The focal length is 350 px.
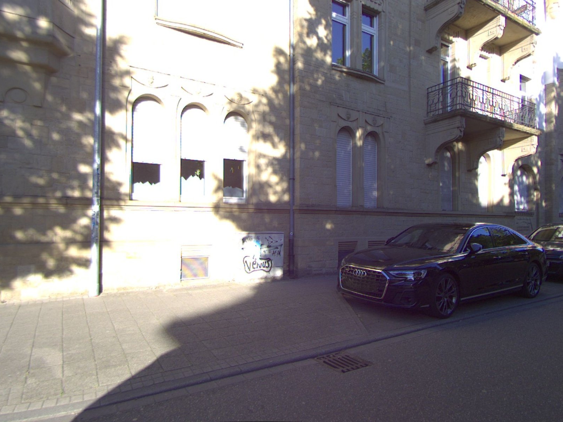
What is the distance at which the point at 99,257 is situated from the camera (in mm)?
6326

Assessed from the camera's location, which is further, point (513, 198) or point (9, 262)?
point (513, 198)

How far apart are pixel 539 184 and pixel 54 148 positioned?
62.0 feet

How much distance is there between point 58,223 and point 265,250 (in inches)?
164

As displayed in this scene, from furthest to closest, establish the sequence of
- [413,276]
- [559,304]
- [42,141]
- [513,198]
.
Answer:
[513,198]
[559,304]
[42,141]
[413,276]

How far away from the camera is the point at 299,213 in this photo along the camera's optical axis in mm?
8562

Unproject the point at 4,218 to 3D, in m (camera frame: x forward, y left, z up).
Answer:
(5.60, 4.66, -0.12)

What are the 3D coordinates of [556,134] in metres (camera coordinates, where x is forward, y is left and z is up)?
(16.59, -12.59, 3.35)

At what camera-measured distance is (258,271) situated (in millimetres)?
7838

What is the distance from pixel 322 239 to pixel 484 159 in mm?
8534

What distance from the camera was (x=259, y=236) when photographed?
7840mm

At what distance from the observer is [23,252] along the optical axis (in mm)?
5709

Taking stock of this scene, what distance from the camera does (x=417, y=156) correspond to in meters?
11.1

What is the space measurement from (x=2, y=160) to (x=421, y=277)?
7.10 metres

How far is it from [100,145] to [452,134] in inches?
374

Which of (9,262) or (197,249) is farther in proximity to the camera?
(197,249)

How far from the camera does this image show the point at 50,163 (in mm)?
5993

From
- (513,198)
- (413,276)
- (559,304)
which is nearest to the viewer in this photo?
(413,276)

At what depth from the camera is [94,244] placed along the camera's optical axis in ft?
19.9

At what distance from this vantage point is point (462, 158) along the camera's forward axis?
1252 cm

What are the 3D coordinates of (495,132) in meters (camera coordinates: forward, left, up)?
(11.74, -6.98, 2.47)

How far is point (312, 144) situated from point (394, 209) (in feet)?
11.1

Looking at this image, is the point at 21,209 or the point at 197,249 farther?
the point at 197,249
